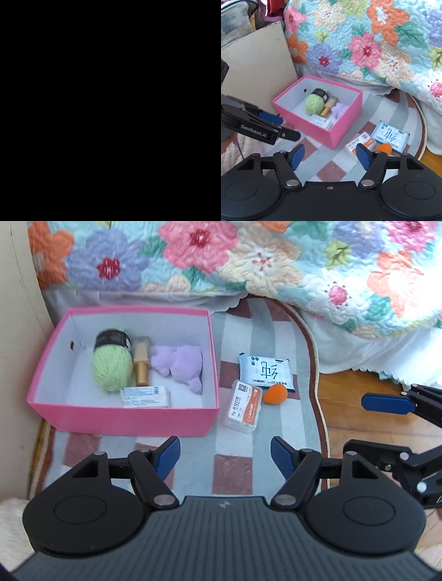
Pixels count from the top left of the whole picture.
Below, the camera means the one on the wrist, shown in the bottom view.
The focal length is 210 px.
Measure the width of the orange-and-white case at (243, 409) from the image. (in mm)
Approximately 56 mm

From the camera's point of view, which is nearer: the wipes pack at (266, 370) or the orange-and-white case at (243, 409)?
The orange-and-white case

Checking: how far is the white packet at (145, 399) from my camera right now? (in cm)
Approximately 33.6 cm

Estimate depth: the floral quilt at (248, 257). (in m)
Approximately 0.335 m

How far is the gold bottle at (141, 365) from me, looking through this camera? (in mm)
Approximately 363 mm

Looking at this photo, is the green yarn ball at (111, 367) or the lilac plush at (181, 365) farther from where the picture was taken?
The lilac plush

